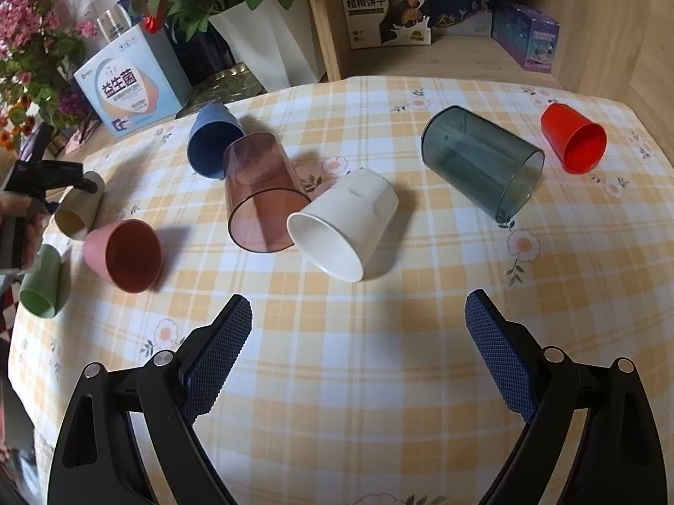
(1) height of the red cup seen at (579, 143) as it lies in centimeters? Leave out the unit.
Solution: 5.5
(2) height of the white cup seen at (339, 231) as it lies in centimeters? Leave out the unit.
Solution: 6.2
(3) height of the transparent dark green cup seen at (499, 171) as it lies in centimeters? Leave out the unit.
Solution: 6.8
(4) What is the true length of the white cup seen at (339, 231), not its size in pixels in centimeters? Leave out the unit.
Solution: 8.2
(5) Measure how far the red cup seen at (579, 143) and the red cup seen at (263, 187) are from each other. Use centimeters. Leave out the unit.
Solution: 33.0
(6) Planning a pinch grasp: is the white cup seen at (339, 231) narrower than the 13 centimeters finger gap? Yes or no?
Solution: Yes.
